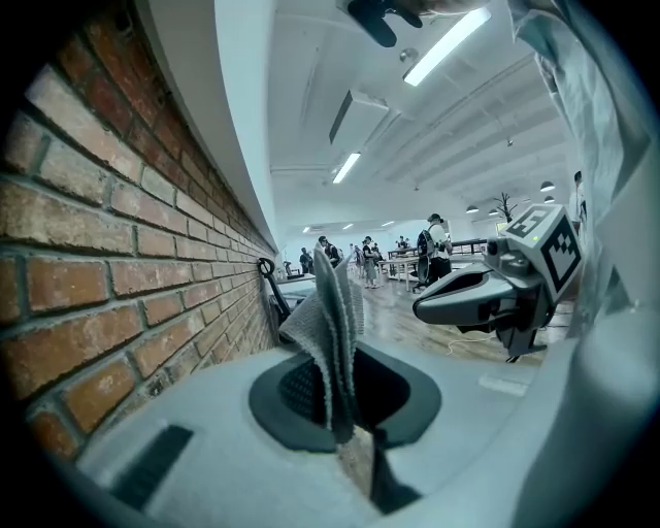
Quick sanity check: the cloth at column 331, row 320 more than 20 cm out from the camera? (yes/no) No.
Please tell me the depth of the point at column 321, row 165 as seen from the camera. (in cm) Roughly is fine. 307 cm.
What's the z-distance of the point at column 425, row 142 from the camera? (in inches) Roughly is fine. 110 in.
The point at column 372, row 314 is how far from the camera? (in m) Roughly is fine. 2.65 m.
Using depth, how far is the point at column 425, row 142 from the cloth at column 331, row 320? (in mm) 4446 mm.
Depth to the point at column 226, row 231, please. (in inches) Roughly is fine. 24 in.
